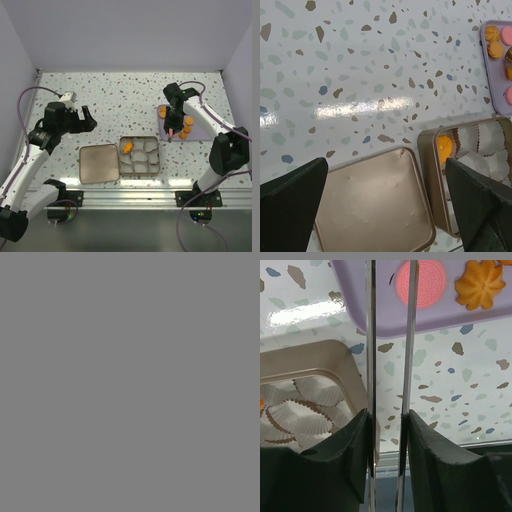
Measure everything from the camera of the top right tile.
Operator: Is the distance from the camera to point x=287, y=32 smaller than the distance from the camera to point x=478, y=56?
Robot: Yes
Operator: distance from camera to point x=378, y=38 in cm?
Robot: 36.0 cm
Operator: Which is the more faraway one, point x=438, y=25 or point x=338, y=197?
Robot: Point x=438, y=25
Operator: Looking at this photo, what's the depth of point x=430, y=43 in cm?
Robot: 39.8 cm
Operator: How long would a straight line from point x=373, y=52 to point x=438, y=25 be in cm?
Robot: 15.8 cm
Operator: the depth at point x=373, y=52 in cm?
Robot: 35.5 cm
